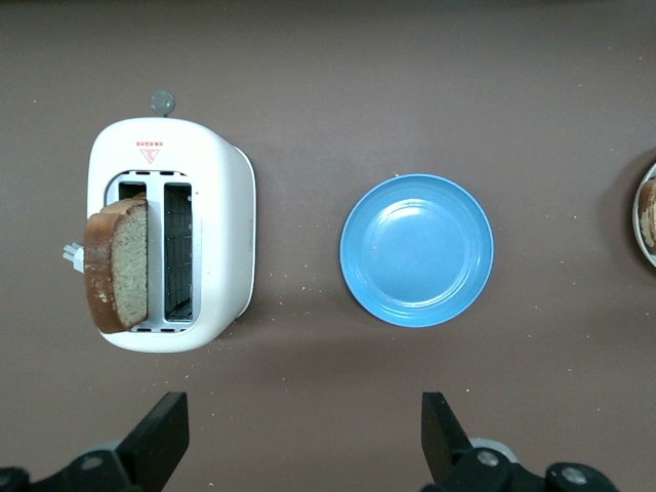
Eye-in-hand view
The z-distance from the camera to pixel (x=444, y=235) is 53 centimeters.
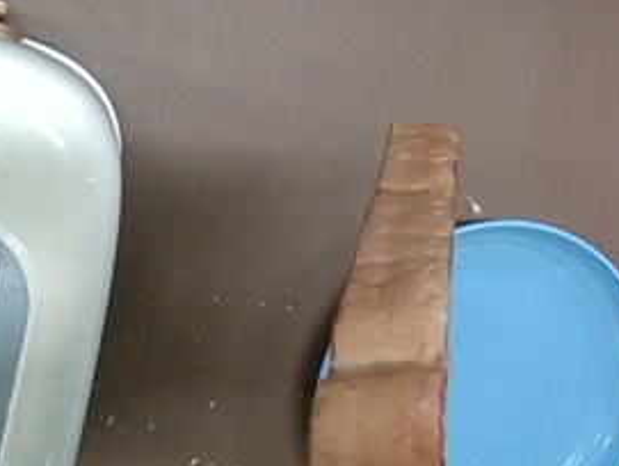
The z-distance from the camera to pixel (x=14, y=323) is 28 centimeters.
